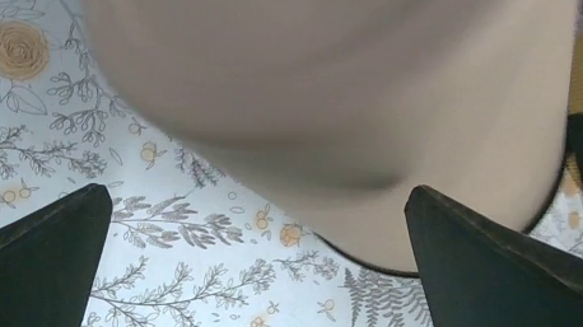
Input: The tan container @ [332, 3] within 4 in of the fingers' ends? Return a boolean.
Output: True
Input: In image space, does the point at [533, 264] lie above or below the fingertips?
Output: Below
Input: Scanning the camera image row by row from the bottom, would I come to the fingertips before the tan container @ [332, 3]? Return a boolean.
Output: True
